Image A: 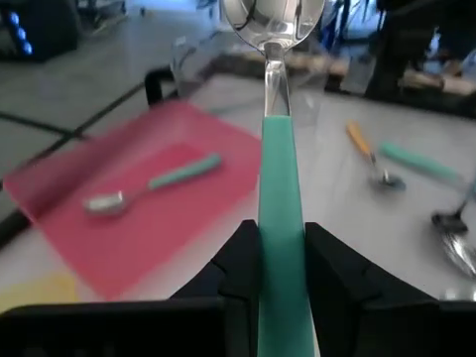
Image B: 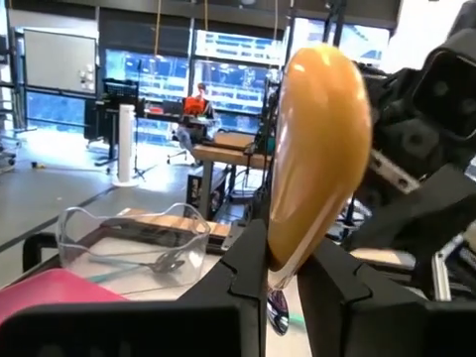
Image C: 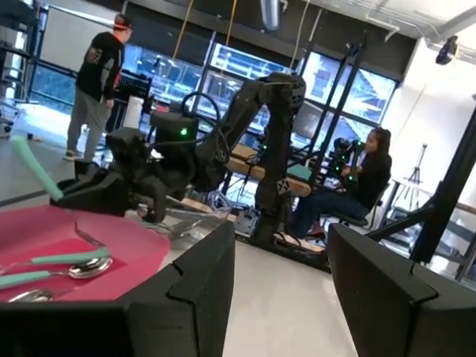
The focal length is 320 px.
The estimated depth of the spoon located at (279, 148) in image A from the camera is 0.4 feet.
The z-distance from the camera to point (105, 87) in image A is 8.0 feet.
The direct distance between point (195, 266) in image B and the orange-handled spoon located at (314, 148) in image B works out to 2.0 feet.
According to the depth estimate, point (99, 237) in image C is 1.8 feet from the camera.
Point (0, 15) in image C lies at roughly 10.5 feet from the camera.
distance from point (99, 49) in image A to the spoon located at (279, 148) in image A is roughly 11.2 feet
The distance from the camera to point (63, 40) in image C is 14.3 feet.
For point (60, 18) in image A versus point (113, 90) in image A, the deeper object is point (60, 18) in image A.
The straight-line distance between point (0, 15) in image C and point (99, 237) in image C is 12.4 feet.
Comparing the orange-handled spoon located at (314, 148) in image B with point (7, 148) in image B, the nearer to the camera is the orange-handled spoon located at (314, 148) in image B.
